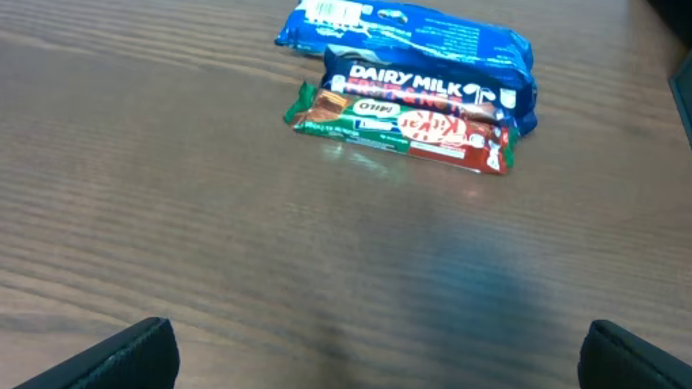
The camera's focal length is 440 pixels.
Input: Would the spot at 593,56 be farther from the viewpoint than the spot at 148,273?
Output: Yep.
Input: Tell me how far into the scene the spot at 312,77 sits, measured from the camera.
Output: Depth: 12.4 in.
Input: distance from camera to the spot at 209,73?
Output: Estimated at 12.5 in.
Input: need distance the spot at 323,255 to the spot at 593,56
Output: Around 10.7 in, point to point.
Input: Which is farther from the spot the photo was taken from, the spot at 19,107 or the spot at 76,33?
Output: The spot at 76,33, by depth.
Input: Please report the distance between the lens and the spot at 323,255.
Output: Estimated at 9.1 in.
